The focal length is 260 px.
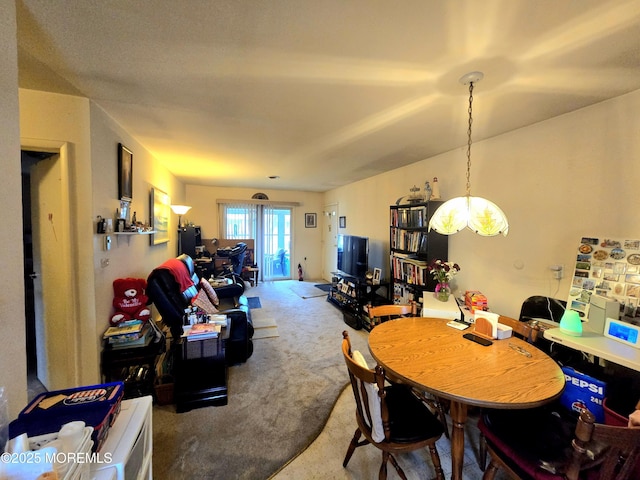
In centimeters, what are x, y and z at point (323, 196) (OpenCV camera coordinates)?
(9, -118, 693)

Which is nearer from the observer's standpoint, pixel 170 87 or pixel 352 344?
pixel 170 87

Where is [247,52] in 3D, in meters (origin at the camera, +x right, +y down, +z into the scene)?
(-0.39, -1.01, 1.38)

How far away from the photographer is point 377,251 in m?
4.46

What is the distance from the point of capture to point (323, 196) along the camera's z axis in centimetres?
693

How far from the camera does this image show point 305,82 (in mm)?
1661

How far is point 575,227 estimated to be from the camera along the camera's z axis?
6.59 feet

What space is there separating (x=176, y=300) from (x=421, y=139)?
2.98 metres

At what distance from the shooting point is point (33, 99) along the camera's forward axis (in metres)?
1.81

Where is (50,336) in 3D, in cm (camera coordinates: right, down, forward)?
(-208, 74, 198)

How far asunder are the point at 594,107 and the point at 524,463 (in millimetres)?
2393

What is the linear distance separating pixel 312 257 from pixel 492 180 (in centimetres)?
496

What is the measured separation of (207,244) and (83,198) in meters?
4.28

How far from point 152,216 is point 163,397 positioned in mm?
2197

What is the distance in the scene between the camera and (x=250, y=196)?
20.7 ft

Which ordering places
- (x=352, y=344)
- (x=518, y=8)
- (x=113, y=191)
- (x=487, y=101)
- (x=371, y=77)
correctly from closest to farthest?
(x=518, y=8)
(x=371, y=77)
(x=487, y=101)
(x=113, y=191)
(x=352, y=344)

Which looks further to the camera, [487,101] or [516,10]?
[487,101]

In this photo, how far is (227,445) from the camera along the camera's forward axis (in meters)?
1.70

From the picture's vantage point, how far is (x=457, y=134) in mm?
2537

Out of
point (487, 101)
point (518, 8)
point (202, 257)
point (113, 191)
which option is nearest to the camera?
point (518, 8)

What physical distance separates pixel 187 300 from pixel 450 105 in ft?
9.94

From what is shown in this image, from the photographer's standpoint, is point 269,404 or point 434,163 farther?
point 434,163

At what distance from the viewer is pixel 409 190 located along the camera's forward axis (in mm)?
3756
